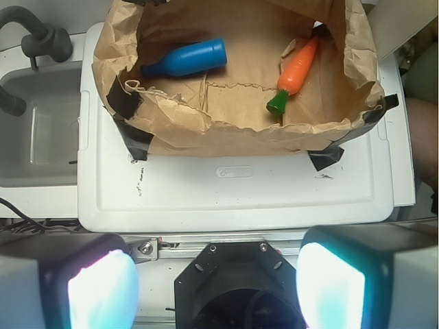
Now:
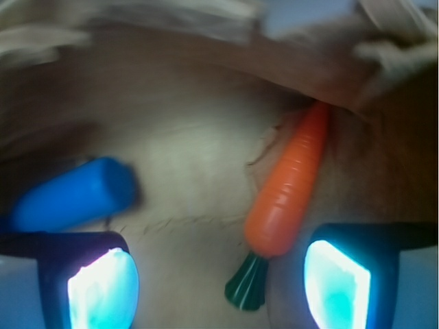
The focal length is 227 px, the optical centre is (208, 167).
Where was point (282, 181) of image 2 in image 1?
[296, 61]
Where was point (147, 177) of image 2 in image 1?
[229, 62]
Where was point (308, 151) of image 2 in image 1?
[308, 52]
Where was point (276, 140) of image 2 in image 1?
[295, 48]
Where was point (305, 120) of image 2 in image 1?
[308, 42]
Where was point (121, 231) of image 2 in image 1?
[212, 84]
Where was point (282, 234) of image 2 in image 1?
[295, 81]
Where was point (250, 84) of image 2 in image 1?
[285, 26]
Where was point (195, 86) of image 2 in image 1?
[261, 22]
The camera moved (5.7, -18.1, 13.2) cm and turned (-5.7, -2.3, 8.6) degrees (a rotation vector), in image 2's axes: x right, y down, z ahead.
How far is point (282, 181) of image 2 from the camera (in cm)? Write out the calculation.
Match in image 1: (296, 61)
Lens distortion: small
With the camera's turn undone = (296, 61) rotated by (5.7, 2.3, -8.6) degrees = (292, 16)
Disparity in y = 16 − 181 = -165 px
Pixels from centre = 16 − 167 = -151 px
Depth = (focal length × move down − pixels from centre × move ahead) / disparity = (227 × (-18.1) − (-151) × 13.2) / (-165) = (-4108.7 − (-1993.2)) / (-165) = -2115.5 / (-165) = 12.8 cm
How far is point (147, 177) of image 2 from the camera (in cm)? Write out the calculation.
Match in image 1: (229, 62)
Lens distortion: small
With the camera's turn undone = (229, 62) rotated by (5.7, 2.3, -8.6) degrees = (221, 30)
Disparity in y = 30 − 177 = -147 px
Pixels from centre = 30 − 167 = -137 px
Depth = (focal length × move down − pixels from centre × move ahead) / disparity = (227 × (-18.1) − (-137) × 13.2) / (-147) = (-4108.7 − (-1808.4)) / (-147) = -2300.3 / (-147) = 15.6 cm
